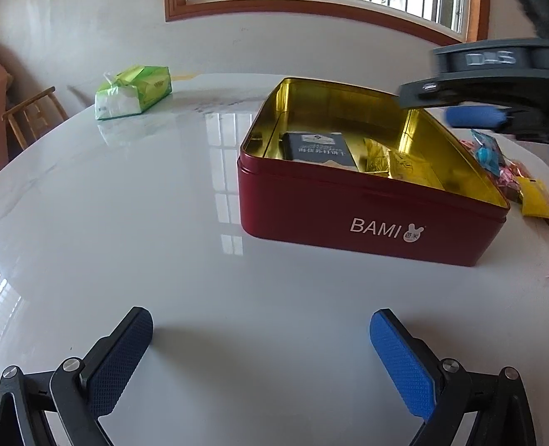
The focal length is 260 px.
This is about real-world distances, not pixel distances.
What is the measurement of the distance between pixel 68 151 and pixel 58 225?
175 millimetres

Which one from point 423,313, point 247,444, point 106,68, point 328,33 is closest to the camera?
point 247,444

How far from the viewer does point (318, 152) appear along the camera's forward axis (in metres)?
0.196

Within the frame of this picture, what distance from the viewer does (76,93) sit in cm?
108.1

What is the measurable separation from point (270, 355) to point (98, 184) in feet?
0.682

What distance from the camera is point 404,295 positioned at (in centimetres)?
12.7

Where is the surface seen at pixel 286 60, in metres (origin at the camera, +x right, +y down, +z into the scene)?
(0.062, -0.717, 0.967)

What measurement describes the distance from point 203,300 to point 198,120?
0.256 meters

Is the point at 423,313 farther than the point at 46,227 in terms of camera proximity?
No

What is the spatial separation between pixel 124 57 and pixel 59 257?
1377 millimetres

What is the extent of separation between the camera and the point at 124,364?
2.87 inches

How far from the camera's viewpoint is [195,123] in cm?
29.3

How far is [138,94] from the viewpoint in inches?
12.44

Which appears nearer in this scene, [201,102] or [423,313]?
[423,313]

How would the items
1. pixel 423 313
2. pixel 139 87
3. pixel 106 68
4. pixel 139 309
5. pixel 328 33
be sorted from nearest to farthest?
pixel 139 309 < pixel 423 313 < pixel 139 87 < pixel 328 33 < pixel 106 68

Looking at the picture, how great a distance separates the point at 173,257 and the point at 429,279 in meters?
0.156

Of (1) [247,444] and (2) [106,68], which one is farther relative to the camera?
(2) [106,68]

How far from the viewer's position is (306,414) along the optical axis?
0.083 meters

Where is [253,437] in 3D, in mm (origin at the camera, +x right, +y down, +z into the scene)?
(-7, 84, 75)

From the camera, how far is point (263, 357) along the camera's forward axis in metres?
0.101

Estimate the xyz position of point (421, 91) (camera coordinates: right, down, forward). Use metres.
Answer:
(0.091, -0.081, 0.124)

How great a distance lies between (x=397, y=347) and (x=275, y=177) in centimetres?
9.3

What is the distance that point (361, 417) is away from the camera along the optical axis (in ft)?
0.264
